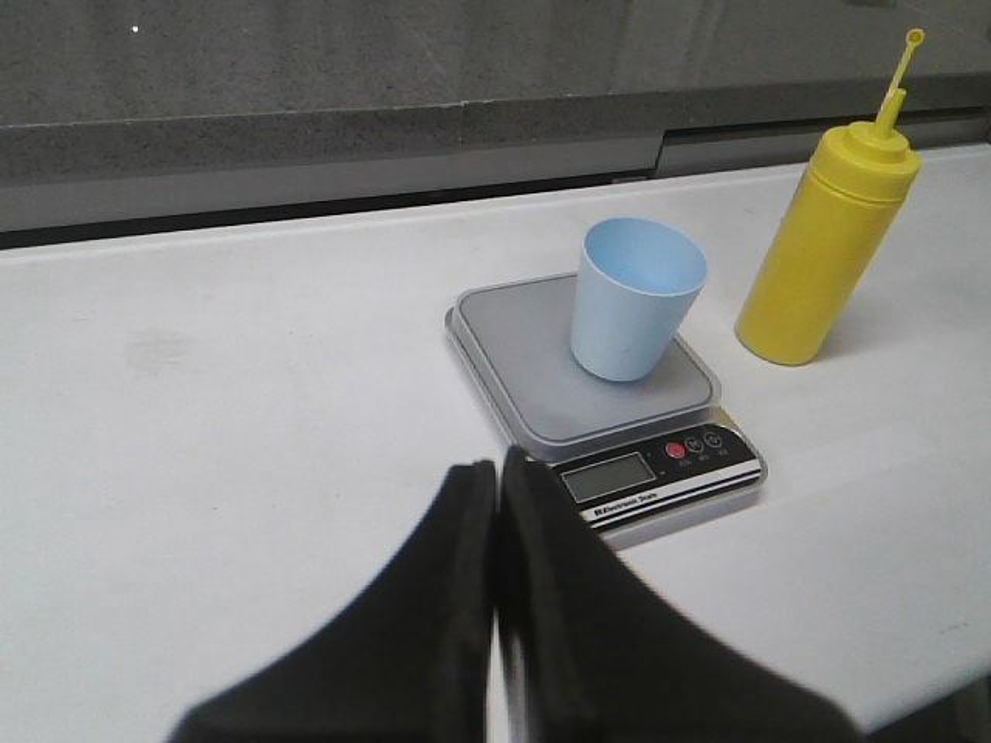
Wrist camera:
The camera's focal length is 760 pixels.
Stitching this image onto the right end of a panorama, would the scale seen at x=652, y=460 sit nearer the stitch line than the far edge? no
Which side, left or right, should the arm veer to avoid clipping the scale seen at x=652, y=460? left
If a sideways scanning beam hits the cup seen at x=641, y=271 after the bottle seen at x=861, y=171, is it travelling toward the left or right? left
